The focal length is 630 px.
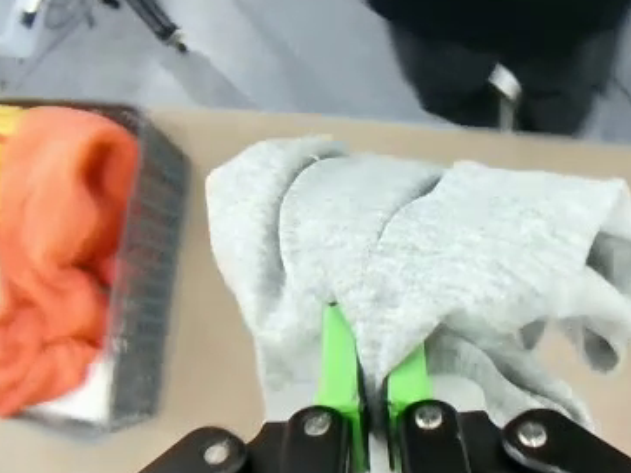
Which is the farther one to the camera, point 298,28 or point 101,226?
point 298,28

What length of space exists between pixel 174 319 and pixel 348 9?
1.206 meters

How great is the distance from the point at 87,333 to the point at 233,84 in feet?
3.952

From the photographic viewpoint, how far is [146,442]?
626 millimetres

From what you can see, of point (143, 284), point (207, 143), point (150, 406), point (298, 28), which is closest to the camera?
point (143, 284)

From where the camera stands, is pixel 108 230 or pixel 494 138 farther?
pixel 494 138

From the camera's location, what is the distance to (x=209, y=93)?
1.650m

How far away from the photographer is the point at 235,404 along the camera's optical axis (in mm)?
613

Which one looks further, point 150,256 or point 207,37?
point 207,37

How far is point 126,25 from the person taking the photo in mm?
1756

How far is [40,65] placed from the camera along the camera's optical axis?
5.921 feet

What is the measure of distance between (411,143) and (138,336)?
32.2 centimetres

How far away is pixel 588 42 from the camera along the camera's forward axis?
0.659 meters

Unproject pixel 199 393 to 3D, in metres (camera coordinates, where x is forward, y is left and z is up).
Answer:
(0.623, 0.120, -0.158)

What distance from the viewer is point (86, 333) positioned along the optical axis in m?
0.534

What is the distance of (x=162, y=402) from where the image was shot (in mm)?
629

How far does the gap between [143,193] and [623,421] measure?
0.487 m

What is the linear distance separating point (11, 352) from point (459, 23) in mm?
559

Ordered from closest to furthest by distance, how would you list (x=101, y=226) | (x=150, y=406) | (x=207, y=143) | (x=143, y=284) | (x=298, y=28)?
1. (x=101, y=226)
2. (x=143, y=284)
3. (x=150, y=406)
4. (x=207, y=143)
5. (x=298, y=28)

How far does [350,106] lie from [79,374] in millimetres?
1157

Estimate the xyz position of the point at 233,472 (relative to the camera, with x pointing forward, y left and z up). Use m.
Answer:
(0.097, 0.014, -0.038)

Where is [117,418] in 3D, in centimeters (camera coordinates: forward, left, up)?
(54.0, 18.1, -16.4)

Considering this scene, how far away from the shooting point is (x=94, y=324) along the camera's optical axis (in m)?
0.533
